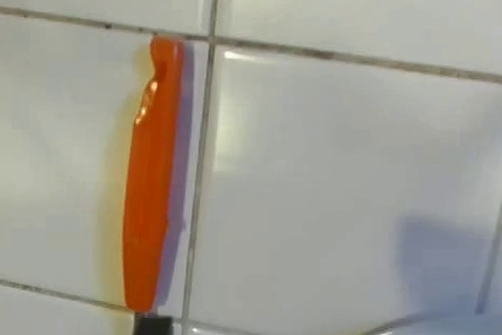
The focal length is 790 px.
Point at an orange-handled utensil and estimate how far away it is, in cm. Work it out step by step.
Location: (155, 121)
Edges: (136, 312), (164, 38)
Apparent span = sqrt((164 - 136)**2 + (312 - 38)**2) = 275 px
Real span ~ 11.0 cm
Depth = focal length * real span / apparent span = 790 * 11.0 / 275 = 31.6 cm
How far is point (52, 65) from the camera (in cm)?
30.2
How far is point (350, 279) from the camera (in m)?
0.299
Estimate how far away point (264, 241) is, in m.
0.303
